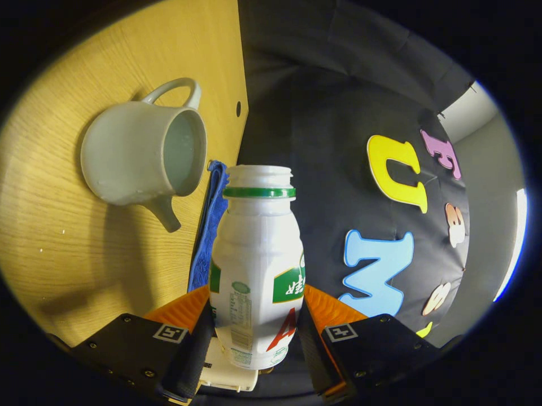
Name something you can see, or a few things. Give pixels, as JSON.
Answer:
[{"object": "white plastic water bottle", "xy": [258, 265]}, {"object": "open white ceramic teapot", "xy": [140, 155]}, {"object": "wooden table", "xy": [61, 237]}]

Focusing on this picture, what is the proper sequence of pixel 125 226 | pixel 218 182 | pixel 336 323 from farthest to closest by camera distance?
pixel 218 182, pixel 125 226, pixel 336 323

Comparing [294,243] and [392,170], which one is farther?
[392,170]

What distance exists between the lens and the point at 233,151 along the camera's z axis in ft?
1.68

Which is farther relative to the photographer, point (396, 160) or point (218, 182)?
point (396, 160)

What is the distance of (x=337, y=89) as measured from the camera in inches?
23.52

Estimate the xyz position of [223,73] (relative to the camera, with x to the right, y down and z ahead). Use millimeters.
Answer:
(-109, -373, 327)

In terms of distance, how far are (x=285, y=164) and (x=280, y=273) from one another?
0.49m

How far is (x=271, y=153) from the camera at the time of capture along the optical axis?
551 mm

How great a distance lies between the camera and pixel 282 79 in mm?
566

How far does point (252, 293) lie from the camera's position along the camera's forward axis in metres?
0.07

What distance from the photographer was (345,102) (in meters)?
0.60

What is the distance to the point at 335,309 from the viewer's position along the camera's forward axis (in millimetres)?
84

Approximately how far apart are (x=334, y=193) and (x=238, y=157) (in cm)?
32.5

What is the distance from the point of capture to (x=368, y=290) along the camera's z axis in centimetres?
42.2

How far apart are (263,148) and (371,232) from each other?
449mm

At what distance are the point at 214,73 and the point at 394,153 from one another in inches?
26.12

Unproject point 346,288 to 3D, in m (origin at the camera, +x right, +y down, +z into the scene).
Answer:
(0.220, 0.272, 0.427)
